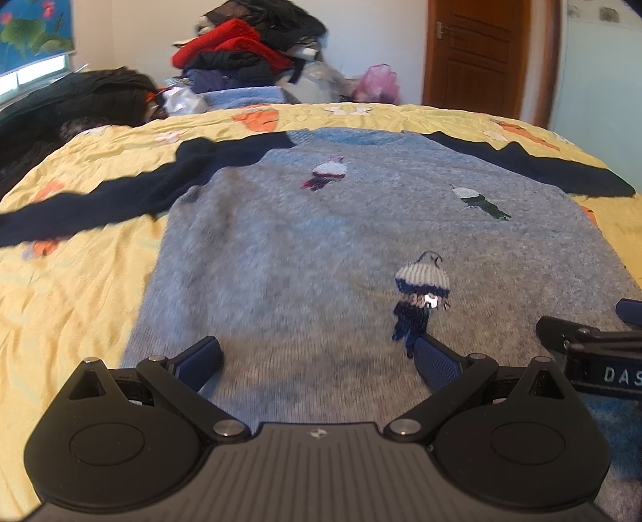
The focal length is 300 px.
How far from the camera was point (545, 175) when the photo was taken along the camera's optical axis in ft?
1.054

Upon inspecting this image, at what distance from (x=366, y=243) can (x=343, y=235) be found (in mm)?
18

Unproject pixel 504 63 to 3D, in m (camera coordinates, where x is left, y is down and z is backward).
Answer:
(-1.471, -1.598, -1.608)

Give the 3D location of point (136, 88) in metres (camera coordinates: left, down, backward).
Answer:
(0.507, -0.496, -0.614)

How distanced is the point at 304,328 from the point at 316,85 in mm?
1788

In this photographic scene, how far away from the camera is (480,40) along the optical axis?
5.029 feet

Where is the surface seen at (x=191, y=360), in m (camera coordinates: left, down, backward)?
(0.048, 0.036, -0.104)

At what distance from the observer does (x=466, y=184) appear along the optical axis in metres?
0.284

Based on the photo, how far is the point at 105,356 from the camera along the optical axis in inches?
5.30

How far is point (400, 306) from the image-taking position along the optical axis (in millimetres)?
162

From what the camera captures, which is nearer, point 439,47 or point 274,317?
point 274,317

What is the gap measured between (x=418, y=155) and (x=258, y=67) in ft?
4.741

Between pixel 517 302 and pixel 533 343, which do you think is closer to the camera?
pixel 533 343

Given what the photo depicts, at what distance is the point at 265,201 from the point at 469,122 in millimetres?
525

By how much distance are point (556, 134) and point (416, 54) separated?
1.715 m

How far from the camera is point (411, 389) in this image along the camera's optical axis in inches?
4.90

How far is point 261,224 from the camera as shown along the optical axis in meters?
0.221

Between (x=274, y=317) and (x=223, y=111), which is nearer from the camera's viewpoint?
(x=274, y=317)

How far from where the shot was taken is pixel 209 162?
308 millimetres

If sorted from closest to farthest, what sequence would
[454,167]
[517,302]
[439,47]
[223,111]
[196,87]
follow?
[517,302], [454,167], [223,111], [196,87], [439,47]

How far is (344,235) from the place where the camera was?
0.211 m

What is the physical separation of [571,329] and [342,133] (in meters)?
0.349

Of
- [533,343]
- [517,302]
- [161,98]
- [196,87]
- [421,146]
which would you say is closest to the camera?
[533,343]
